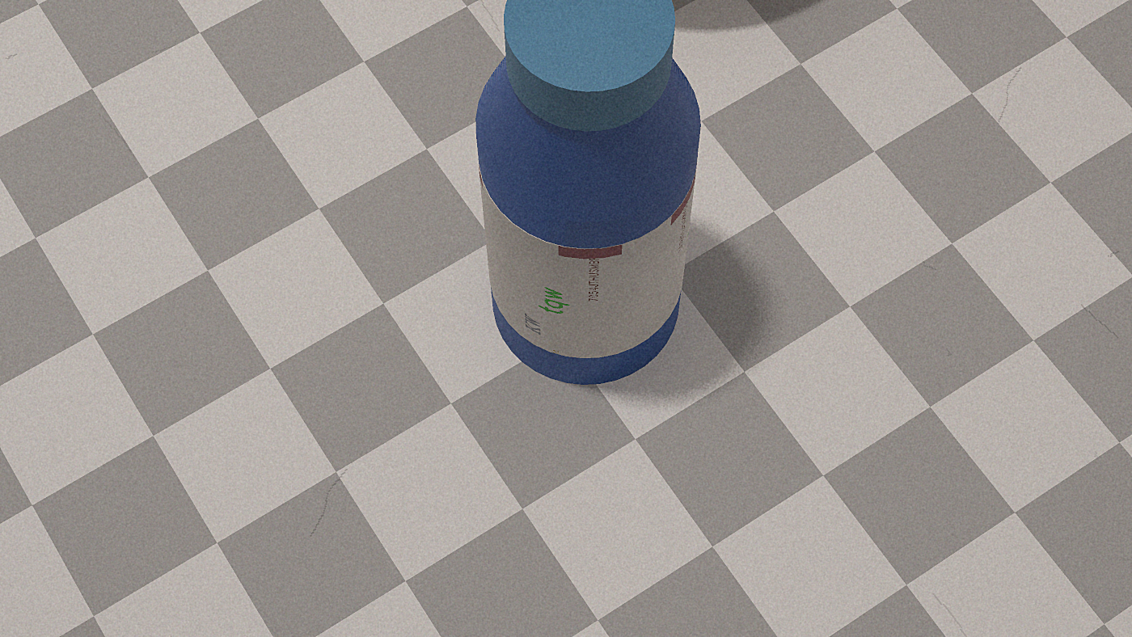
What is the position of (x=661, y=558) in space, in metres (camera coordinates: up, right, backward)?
(-0.052, 0.021, -0.387)

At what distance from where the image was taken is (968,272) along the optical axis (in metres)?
0.417

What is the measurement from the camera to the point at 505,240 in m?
0.357

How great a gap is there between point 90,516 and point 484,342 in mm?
95

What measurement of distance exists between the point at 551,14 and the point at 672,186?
4.3cm

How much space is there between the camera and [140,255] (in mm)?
419

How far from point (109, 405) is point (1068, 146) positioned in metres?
0.233

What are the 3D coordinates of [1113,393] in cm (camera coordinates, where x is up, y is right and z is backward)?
(-1.7, 12.3, -40.3)

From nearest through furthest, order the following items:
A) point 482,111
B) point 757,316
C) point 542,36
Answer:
point 542,36 → point 482,111 → point 757,316

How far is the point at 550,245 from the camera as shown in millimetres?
346

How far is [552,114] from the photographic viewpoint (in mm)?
316

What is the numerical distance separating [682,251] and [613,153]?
0.177 ft

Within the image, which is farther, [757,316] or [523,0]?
[757,316]

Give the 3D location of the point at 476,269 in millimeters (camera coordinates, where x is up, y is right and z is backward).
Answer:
(11, -21, -417)

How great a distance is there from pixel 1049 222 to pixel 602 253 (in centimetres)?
13.1

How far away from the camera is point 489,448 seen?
39.8cm

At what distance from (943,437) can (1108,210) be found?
0.073m

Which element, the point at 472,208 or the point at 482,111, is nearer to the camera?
the point at 482,111

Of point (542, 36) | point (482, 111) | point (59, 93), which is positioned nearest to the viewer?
point (542, 36)

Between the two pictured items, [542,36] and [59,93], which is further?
[59,93]

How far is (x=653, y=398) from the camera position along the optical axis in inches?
15.88

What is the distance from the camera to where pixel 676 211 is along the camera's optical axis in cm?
34.9

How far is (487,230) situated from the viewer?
0.368 meters
